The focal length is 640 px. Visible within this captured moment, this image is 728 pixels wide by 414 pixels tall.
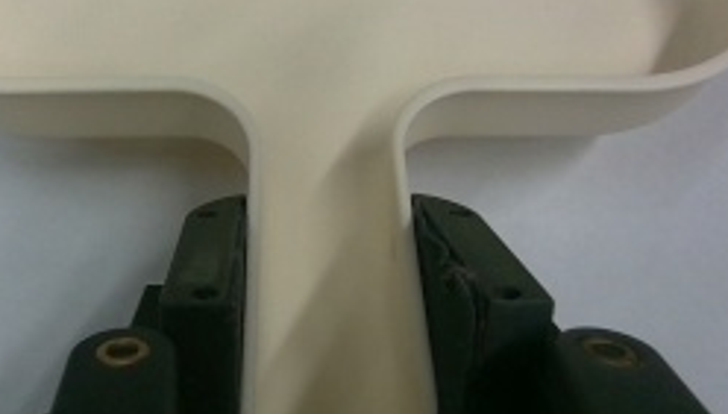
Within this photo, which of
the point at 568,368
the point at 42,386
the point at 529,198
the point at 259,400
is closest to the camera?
the point at 568,368

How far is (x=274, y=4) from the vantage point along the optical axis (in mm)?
136

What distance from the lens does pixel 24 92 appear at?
9.1 cm

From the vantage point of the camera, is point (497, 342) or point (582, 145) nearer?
point (497, 342)

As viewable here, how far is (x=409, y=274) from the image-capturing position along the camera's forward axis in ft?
0.302

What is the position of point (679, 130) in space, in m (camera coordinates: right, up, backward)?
(0.072, 0.017, -0.161)

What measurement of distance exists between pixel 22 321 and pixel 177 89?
0.069 metres

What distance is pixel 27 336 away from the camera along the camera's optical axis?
0.125 meters

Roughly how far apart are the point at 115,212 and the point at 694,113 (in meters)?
0.136

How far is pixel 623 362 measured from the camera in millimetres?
70

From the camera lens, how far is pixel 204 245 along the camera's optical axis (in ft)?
0.271

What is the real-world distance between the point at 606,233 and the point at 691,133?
0.034 m

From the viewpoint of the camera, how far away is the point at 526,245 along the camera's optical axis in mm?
147

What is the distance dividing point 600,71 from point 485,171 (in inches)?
1.22

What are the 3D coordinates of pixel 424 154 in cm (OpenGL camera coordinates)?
(1.3, 1.2, -14.8)

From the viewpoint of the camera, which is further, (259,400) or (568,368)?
(259,400)

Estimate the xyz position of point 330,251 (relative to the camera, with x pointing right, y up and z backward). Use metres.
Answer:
(-0.006, -0.007, -0.105)

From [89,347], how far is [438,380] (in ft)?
0.140

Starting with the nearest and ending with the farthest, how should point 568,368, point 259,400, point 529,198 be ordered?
point 568,368, point 259,400, point 529,198

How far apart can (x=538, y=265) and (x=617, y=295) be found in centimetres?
1.8

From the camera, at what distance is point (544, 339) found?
0.242ft

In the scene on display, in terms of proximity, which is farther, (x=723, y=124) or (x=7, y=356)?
(x=723, y=124)

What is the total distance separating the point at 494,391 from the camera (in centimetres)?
7.5
